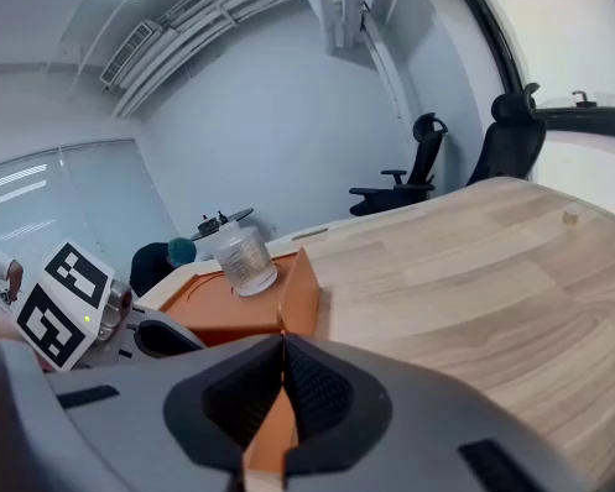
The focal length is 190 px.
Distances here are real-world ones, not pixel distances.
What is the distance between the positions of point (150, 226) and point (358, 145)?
2.649 m

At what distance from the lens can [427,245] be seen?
31.8cm

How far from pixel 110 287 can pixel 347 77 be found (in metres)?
2.263

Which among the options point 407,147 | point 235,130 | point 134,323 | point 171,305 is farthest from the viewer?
point 235,130

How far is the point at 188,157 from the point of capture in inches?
76.20

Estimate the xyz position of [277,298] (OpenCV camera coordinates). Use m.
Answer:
(-0.034, 0.061, 0.210)

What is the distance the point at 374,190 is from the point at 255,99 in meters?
1.590

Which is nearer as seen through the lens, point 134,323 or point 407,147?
point 134,323

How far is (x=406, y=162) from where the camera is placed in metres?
1.772

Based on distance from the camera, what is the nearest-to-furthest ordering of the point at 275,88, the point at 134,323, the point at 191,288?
1. the point at 134,323
2. the point at 191,288
3. the point at 275,88

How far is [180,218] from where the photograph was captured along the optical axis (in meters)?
2.259

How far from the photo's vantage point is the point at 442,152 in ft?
4.016

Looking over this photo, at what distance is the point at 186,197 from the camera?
2140mm

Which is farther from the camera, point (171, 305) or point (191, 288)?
point (191, 288)

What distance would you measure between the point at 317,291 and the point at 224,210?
2.253m

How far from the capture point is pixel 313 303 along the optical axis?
0.260 meters

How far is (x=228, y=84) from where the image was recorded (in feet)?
5.157

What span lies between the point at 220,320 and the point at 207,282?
0.488ft

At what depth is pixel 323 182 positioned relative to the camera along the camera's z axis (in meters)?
1.982

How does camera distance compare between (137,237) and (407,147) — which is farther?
(137,237)

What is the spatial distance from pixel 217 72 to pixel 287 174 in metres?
1.512

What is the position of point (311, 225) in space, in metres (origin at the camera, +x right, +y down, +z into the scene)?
(0.047, -0.244, 2.236)

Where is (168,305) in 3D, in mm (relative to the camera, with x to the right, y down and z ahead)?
(-235, 106, 263)
